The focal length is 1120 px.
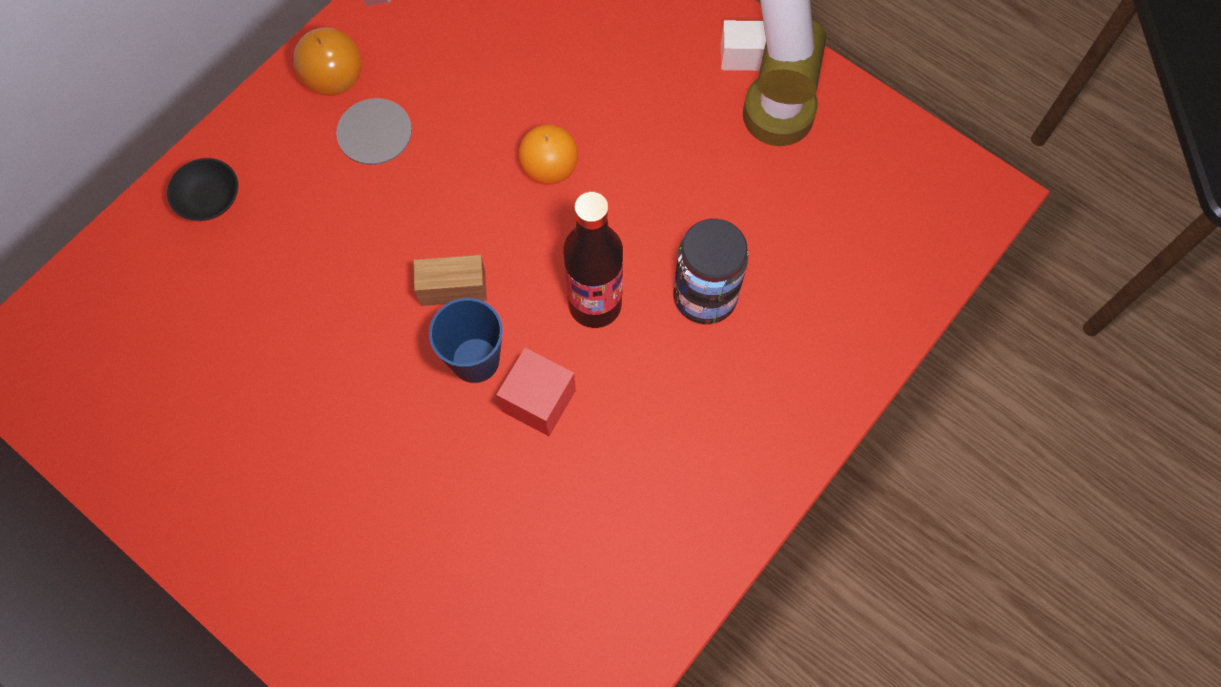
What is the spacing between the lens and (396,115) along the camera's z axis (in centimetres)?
133.3

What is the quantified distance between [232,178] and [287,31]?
0.636m

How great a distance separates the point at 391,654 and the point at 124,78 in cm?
96.5

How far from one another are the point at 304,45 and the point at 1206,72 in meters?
1.240

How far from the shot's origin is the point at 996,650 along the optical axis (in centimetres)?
176.2

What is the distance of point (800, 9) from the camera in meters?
1.123

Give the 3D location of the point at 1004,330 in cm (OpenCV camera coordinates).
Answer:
(68.7, -2.2, 195.2)

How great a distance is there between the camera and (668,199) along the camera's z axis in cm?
129.7

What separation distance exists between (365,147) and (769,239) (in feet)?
1.586

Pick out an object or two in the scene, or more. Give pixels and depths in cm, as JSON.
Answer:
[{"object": "jar", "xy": [710, 271], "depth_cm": 112.6}, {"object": "block", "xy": [449, 280], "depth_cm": 121.2}]

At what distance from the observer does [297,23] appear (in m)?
1.838

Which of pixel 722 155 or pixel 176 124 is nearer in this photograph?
pixel 722 155

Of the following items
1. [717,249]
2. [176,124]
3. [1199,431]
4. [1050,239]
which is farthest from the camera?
[1050,239]

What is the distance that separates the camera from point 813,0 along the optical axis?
86.50 inches

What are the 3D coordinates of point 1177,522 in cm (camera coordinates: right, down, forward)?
(92.7, 29.2, 183.2)

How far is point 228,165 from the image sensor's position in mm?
1288

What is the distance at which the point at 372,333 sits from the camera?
4.066ft
